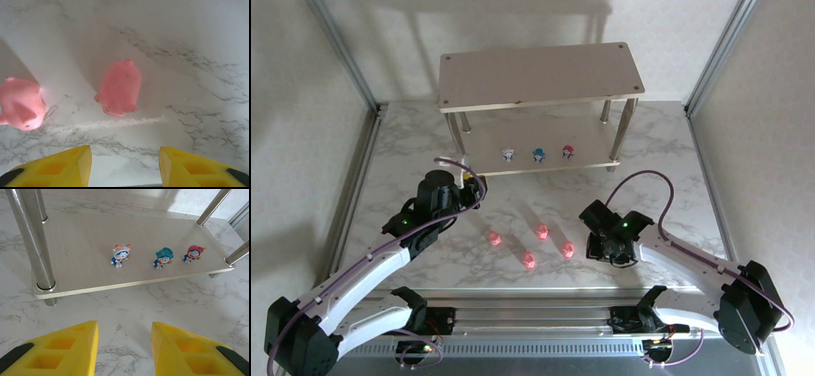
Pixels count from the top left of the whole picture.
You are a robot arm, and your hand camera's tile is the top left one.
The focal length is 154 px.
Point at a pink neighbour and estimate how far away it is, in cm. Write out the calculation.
Position in the image: (19, 103)
Opposite edges: (23, 79), (23, 130)
Size in pixels = 130 − 79 = 51 px
Physical size ≈ 4.3 cm
Distance from the camera = focal length × physical size ÷ size in pixels = 154 × 4.3 ÷ 51 = 13.0 cm
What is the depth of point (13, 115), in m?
0.12
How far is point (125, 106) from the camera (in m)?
0.12
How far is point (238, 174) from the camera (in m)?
0.06
